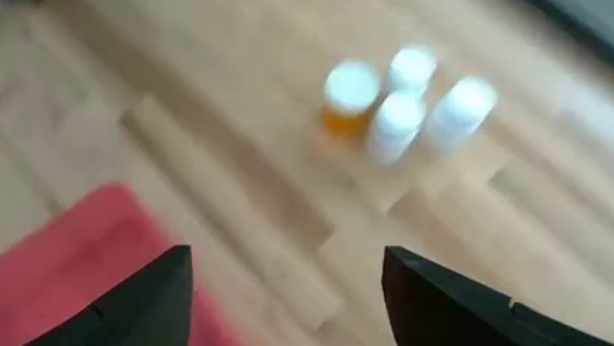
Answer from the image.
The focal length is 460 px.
Width across the cap @ (x=353, y=78), please.
4.7 centimeters
How far is the cap @ (x=353, y=78) to the white bottle @ (x=463, y=108)?
9.4 centimeters
